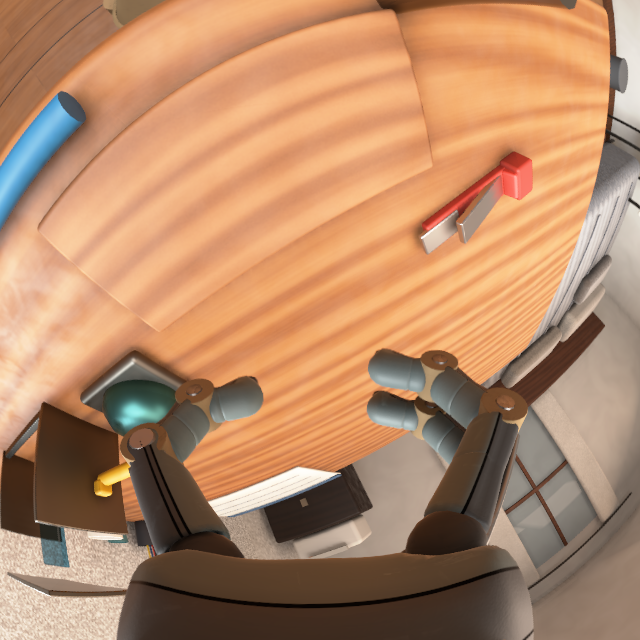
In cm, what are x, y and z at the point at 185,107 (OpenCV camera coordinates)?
(-7.0, -11.0, 10.3)

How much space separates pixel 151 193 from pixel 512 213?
1.266 ft

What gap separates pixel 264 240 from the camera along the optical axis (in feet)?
0.599

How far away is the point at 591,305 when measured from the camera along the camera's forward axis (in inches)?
63.45

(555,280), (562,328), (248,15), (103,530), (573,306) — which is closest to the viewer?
(248,15)

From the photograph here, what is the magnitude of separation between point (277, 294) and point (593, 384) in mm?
3242

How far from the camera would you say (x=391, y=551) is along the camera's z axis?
1784 mm

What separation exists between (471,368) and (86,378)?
2.607ft

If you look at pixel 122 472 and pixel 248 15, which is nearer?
pixel 248 15

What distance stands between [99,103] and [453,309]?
0.454 metres

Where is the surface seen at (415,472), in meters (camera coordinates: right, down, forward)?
(0.850, 1.357, 2.130)

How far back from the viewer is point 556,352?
6.554ft

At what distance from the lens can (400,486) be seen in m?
2.106

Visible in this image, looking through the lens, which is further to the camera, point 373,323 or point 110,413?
point 373,323

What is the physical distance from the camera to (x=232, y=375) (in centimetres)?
29.4

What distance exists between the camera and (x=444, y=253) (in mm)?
288

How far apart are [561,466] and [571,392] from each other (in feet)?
2.404

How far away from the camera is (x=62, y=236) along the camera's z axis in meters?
0.114

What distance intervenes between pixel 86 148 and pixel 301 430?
1.640 ft

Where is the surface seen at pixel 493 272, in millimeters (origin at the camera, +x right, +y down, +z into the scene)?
(264, -72, 364)

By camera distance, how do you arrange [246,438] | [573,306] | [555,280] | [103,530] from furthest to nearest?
[573,306] > [555,280] > [246,438] > [103,530]

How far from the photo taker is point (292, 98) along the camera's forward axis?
121 mm

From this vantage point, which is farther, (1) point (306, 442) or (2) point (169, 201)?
(1) point (306, 442)
